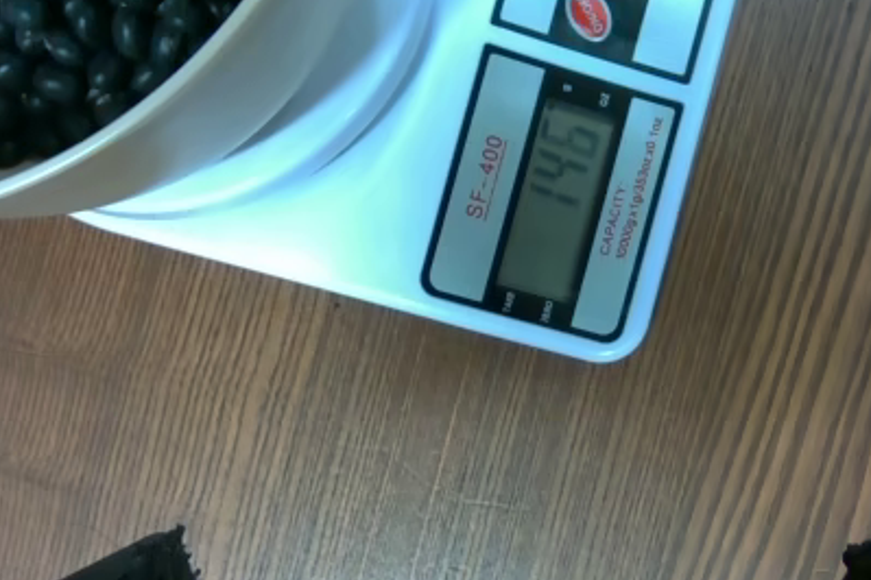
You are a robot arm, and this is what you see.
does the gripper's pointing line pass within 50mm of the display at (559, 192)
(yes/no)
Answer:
Yes.
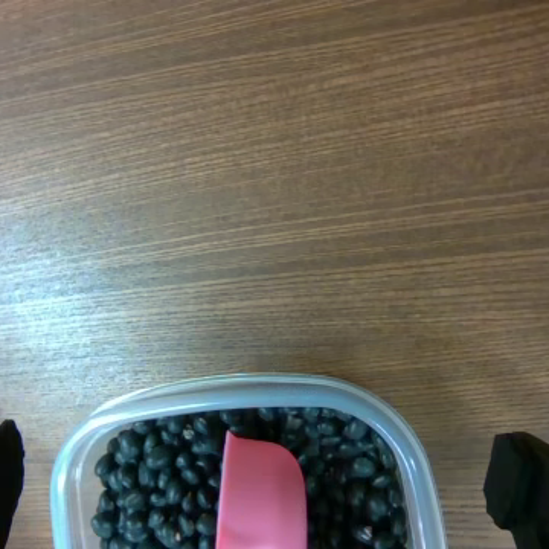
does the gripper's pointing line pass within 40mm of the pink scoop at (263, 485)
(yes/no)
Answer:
No.
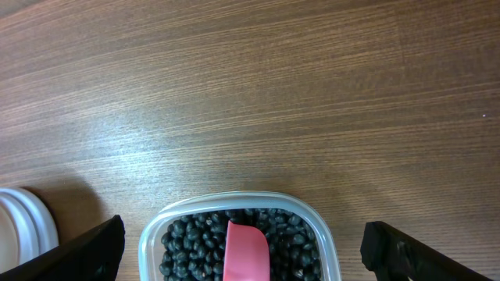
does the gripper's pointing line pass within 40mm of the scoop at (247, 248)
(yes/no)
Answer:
No.
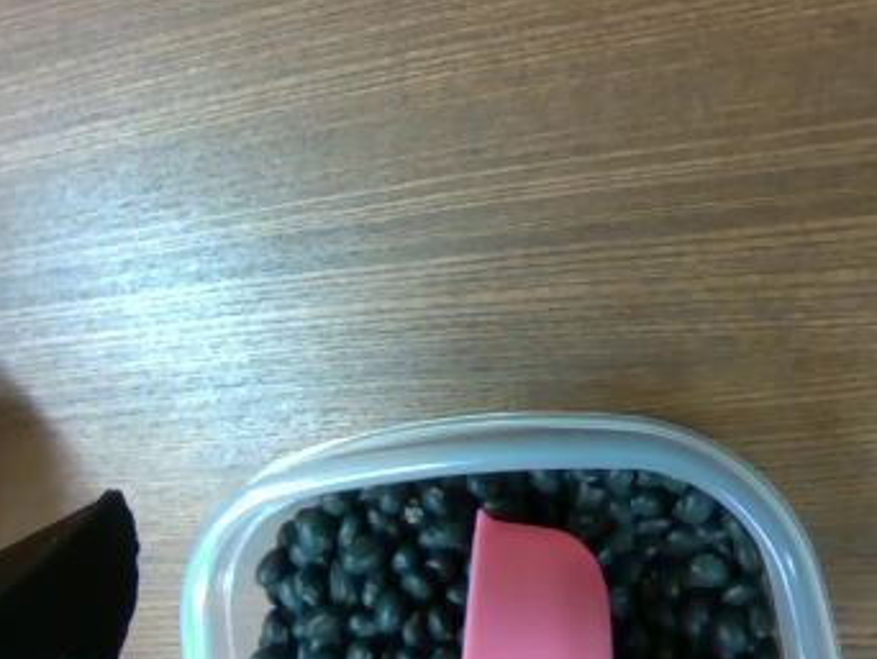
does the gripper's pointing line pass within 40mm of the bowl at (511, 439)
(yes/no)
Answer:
No.
